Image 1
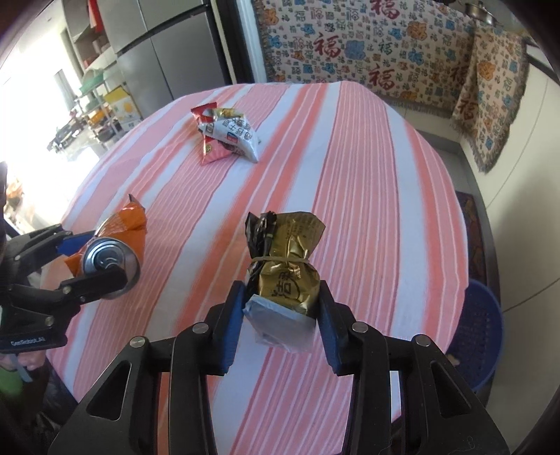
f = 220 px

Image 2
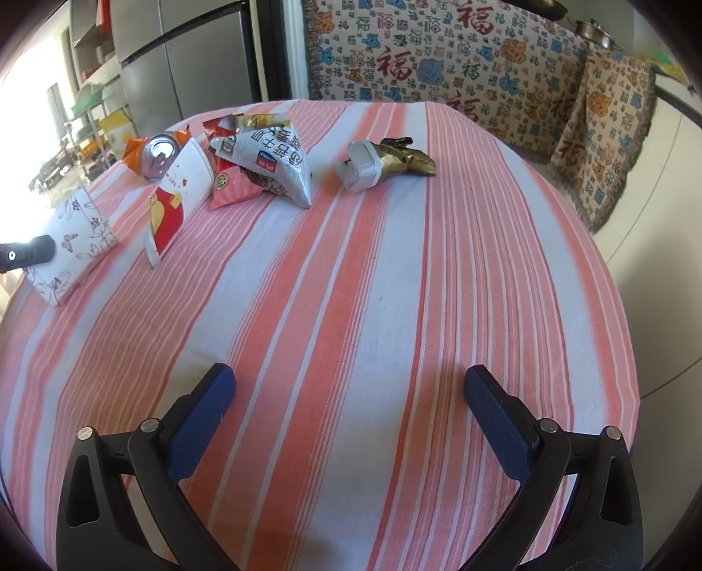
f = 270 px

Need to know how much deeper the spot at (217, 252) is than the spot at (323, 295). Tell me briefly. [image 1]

92 mm.

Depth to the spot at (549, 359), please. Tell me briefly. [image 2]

About 107 mm.

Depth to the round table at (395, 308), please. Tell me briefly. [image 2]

Somewhere near 131 mm.

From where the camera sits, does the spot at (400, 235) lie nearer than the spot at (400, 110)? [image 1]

yes

